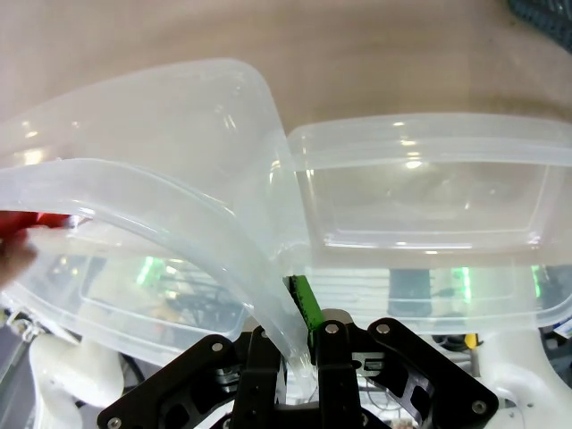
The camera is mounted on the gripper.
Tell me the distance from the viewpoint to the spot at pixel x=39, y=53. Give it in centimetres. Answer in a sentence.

The camera is separated from the spot at pixel x=39, y=53 by 26.8 cm.

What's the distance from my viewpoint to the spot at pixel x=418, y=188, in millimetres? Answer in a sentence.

The estimated depth of the spot at pixel x=418, y=188 from the camera is 301 mm.

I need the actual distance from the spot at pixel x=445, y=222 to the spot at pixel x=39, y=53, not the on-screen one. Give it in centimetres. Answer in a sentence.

The spot at pixel x=445, y=222 and the spot at pixel x=39, y=53 are 51.3 cm apart.

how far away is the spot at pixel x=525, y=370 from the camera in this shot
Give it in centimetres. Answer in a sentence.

The spot at pixel x=525, y=370 lies at roughly 32.7 cm from the camera.

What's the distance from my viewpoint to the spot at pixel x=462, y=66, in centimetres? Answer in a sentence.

The range from the camera to the spot at pixel x=462, y=66 is 21.1 cm.

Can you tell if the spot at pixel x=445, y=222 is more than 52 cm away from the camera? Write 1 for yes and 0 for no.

0

